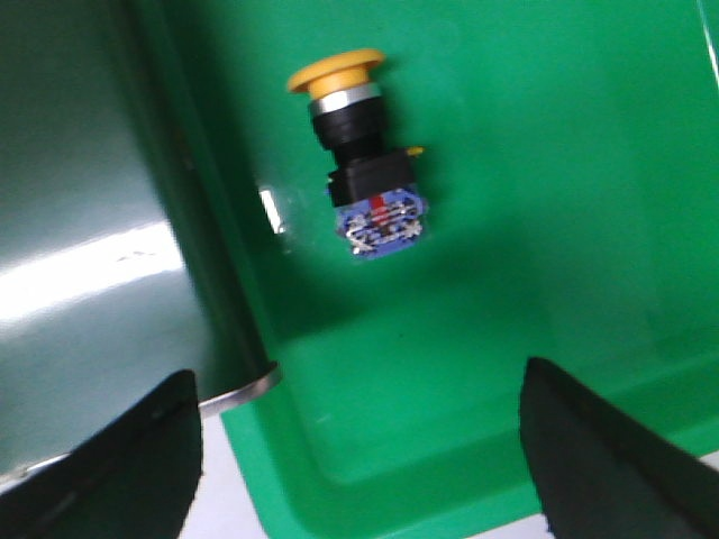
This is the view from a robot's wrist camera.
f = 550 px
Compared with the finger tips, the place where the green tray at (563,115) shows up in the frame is higher.
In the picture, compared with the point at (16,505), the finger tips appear higher.
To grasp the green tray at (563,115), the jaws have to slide right.
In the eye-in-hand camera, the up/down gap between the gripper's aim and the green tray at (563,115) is 0.044 m up.
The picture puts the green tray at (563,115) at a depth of 0.242 m.
